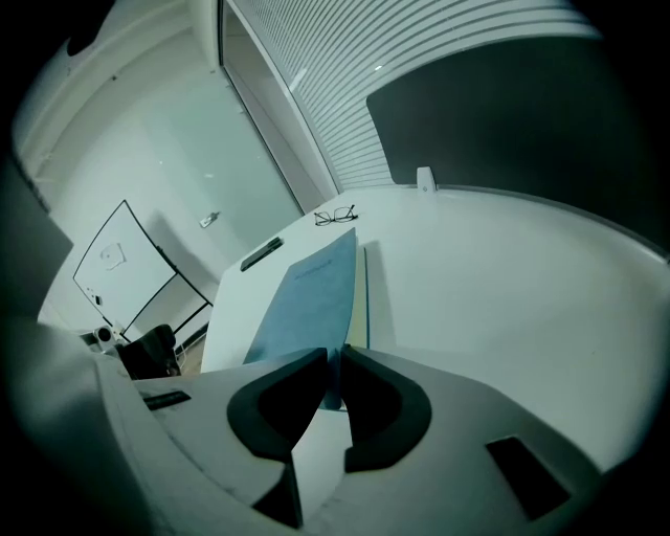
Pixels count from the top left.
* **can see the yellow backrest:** No.
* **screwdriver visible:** No.
* **closest to lens, the surface at (x=406, y=265) or the surface at (x=469, y=174):** The surface at (x=406, y=265).
* **the surface at (x=239, y=275) distance from viewpoint:** 40 cm.
* **blue cover position in the image:** (x=315, y=293)
